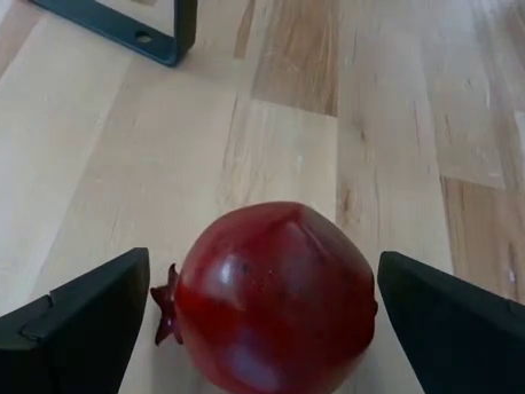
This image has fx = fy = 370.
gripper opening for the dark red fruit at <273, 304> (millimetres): 45
